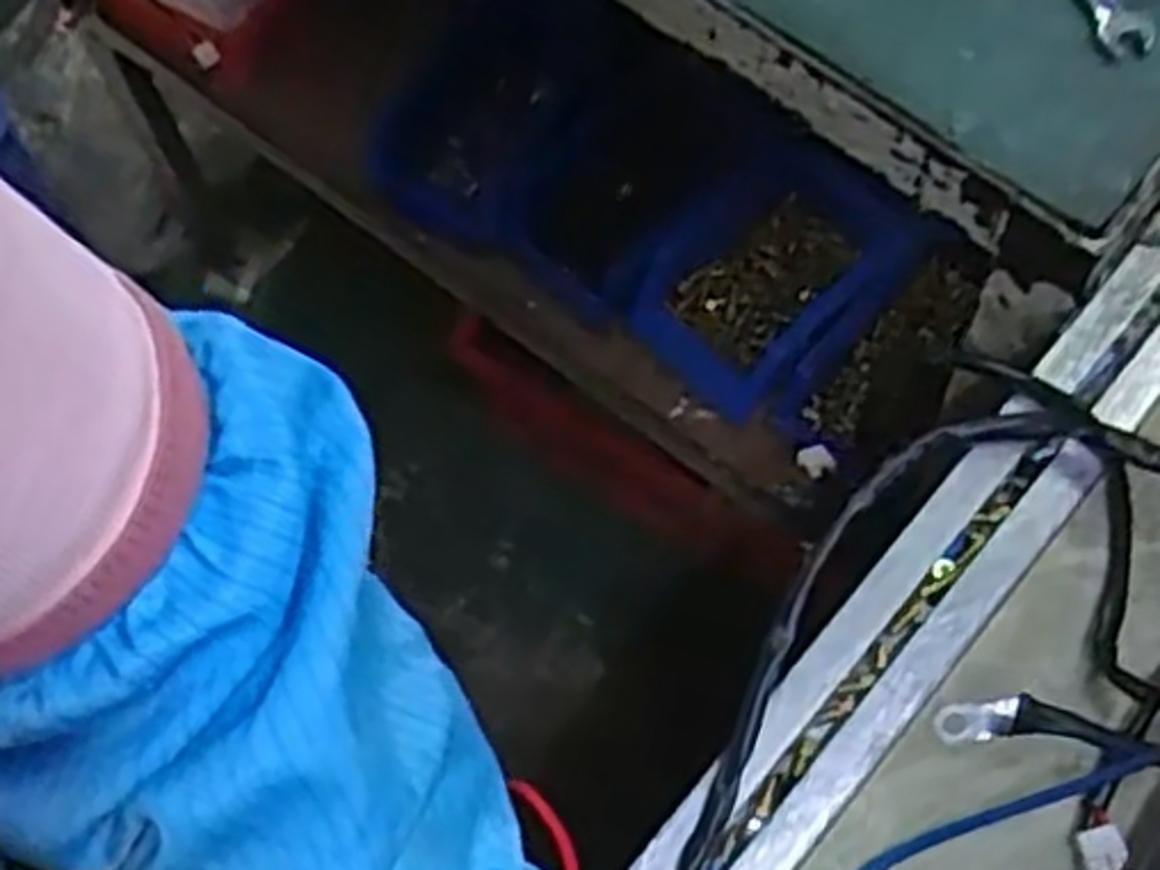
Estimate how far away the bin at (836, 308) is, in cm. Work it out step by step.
Edge pixels: (852, 166), (696, 396)
Physical span ~ 18.2 cm
Span in pixels = sqrt((852 - 696)**2 + (396 - 166)**2) = 278 px
Focal length ~ 1420 px
Distance from the camera = focal length * physical span / span in pixels = 1420 * 18.2 / 278 = 93.0 cm
